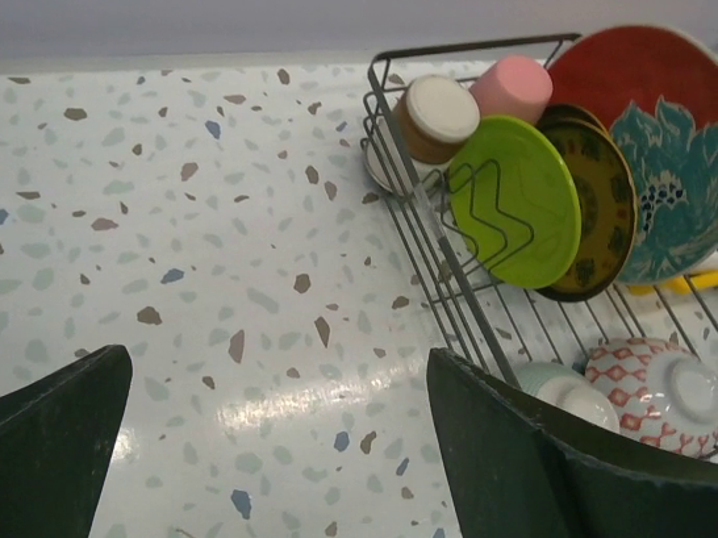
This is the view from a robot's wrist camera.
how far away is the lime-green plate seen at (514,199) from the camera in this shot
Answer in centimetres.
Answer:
43.1
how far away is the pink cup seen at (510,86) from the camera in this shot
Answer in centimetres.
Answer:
42.0
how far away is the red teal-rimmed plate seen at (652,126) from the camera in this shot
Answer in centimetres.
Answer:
40.5
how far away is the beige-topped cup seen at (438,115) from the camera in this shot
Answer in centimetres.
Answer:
41.0
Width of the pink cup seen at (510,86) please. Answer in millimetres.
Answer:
63
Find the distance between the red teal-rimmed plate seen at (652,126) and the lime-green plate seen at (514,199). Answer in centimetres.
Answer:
11.8
